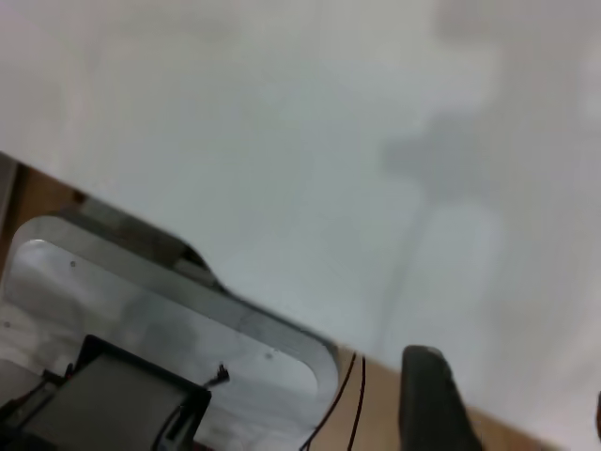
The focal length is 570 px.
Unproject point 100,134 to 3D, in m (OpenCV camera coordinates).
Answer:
(-0.145, -0.071, 0.428)

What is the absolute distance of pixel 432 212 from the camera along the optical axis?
40.0cm

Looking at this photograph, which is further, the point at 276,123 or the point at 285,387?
the point at 285,387

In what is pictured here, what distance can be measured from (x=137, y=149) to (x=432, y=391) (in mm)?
364

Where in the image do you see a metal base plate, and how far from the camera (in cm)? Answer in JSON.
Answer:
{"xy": [141, 301], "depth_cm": 57.7}

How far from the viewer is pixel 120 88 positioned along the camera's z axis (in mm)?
412

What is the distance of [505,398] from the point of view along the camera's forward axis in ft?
1.433

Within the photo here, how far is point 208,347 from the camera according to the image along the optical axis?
576 mm

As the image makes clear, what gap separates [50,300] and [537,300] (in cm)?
47.3

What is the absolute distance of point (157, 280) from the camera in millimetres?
568

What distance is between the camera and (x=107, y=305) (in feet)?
1.934

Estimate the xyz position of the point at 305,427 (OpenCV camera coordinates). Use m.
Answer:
(0.011, 0.204, 0.592)

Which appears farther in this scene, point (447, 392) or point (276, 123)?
point (276, 123)

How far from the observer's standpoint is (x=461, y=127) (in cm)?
37.6

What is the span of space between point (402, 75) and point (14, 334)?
0.508 metres

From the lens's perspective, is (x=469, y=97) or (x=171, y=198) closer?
(x=469, y=97)

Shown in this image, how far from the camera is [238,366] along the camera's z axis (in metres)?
0.576

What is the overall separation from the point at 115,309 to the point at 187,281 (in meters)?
0.088
